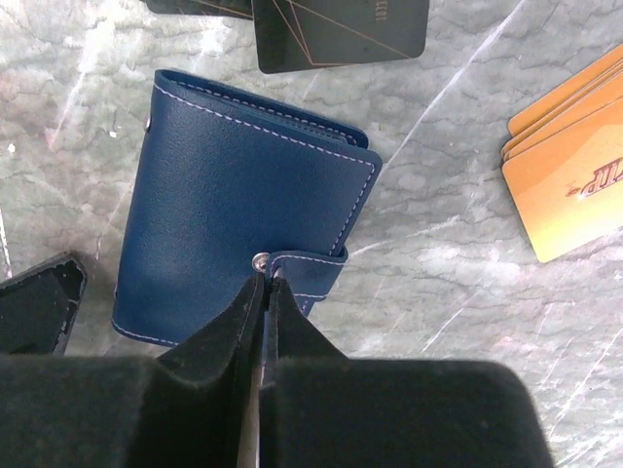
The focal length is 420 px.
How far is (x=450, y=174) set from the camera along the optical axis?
0.163 m

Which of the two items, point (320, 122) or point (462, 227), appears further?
point (462, 227)

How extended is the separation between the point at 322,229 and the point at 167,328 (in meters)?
0.076

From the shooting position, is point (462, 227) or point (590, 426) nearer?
point (462, 227)

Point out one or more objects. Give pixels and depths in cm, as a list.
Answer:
- card holder [234, 194]: 14.6 cm

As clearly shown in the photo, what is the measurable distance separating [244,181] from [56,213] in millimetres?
76

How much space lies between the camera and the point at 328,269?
0.172m

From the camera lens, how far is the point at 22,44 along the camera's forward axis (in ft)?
0.407

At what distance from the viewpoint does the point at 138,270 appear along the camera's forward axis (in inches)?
6.21

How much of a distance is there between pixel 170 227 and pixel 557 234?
0.152 meters

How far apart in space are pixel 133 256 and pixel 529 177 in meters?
0.151

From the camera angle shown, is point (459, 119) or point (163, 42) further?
point (459, 119)

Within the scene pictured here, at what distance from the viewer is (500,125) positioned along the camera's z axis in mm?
155

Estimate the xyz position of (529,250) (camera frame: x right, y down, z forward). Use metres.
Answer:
(0.092, 0.007, 0.186)

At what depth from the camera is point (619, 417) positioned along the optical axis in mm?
258

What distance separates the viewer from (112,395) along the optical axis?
0.030m

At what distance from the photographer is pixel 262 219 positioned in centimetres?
15.3

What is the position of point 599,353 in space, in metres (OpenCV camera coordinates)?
(0.148, 0.061, 0.225)
